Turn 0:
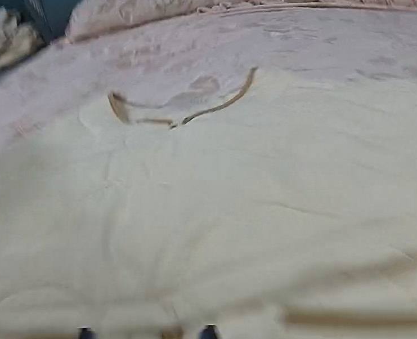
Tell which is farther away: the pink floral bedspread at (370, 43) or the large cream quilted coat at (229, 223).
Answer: Probably the pink floral bedspread.
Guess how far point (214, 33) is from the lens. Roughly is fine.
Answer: About 792 millimetres.
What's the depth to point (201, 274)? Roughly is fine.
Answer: It's about 203 millimetres away.
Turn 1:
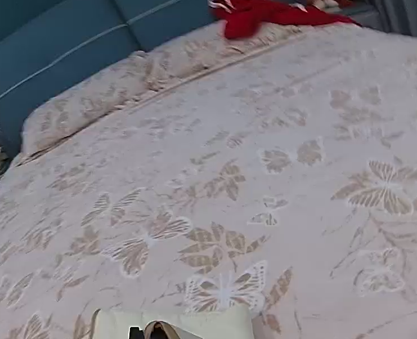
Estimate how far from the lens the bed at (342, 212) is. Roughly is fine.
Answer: About 448 millimetres.
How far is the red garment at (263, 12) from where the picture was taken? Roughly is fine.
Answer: Approximately 1450 millimetres.
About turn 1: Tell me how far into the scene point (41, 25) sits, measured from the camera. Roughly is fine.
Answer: It's about 1635 millimetres away.
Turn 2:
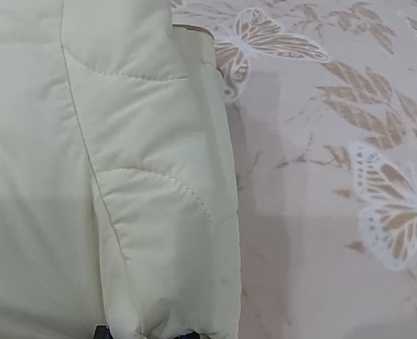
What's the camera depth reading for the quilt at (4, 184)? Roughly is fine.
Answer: About 98 millimetres from the camera.
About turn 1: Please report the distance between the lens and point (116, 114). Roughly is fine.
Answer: The camera is 1405 millimetres from point (116, 114).
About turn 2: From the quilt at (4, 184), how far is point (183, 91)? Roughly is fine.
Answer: It's about 68 millimetres.
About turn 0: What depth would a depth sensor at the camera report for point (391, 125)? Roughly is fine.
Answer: Around 324 millimetres.
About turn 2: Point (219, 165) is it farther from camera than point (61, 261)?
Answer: yes
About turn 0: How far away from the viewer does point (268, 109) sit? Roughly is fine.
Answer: 379 millimetres from the camera.
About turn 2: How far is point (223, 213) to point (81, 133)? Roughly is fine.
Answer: It comes to 54 millimetres.
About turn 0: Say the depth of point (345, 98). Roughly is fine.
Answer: Roughly 388 millimetres.
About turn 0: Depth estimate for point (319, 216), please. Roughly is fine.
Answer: Depth: 230 millimetres.
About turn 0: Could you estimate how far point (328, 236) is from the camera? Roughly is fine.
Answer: Estimated at 214 millimetres.
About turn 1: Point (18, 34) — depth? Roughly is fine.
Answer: 1625 millimetres.
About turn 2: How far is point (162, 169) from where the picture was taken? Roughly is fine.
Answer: About 110 millimetres from the camera.
